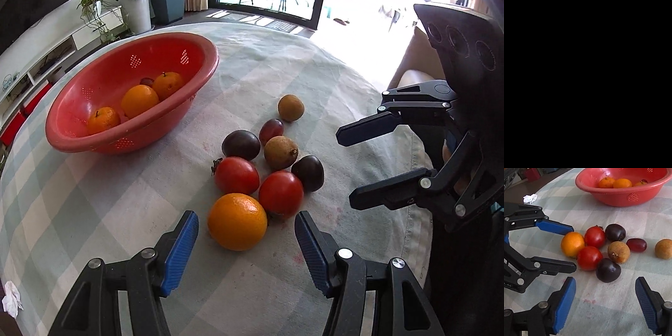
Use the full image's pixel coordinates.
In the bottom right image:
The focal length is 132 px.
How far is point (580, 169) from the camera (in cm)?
43.9
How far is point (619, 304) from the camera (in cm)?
13.8
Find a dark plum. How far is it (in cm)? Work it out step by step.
Pixel: (608, 270)
Opposite edges: (597, 265), (617, 277)
Size in the image = √((617 - 597)² + (277 - 265)²) = 23 px
Physical size ≈ 2.7 cm
Depth = focal length × physical size / size in the image = 132 × 2.7 / 23 = 15.5 cm
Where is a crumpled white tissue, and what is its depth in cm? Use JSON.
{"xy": [531, 198], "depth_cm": 35.7}
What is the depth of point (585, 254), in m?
0.159
